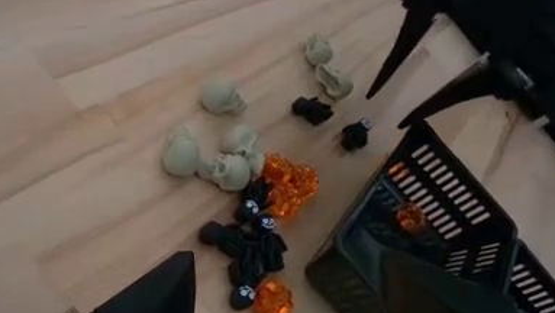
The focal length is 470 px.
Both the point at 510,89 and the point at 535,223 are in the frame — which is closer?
the point at 510,89

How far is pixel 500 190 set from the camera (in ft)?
1.591

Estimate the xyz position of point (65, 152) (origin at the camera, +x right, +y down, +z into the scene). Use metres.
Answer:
(-0.112, -0.002, 0.243)

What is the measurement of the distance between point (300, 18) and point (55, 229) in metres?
0.296

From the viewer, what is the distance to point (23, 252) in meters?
0.207

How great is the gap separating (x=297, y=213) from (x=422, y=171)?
0.359 feet

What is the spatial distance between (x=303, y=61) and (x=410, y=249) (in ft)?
0.579

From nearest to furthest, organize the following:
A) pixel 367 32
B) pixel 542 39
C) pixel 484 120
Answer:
1. pixel 542 39
2. pixel 367 32
3. pixel 484 120

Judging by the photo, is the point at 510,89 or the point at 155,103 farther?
the point at 510,89

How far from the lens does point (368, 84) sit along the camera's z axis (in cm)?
44.4

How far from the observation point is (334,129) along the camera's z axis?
38.2cm

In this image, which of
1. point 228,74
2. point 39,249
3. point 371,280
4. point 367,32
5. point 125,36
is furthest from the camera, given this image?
point 367,32

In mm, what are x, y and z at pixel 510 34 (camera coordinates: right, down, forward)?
(130, -68, 274)

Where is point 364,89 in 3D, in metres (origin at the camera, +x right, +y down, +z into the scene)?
(0.078, -0.060, 0.436)

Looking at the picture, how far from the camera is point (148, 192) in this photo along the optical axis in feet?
0.850

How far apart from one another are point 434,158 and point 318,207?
0.096m

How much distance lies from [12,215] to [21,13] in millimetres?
127

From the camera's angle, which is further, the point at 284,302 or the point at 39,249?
the point at 284,302

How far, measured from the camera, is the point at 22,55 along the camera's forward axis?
0.844 feet

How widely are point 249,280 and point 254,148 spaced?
8.7 cm

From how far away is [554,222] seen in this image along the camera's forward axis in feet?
1.700

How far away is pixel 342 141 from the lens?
37.8cm

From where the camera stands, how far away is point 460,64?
58.0 centimetres
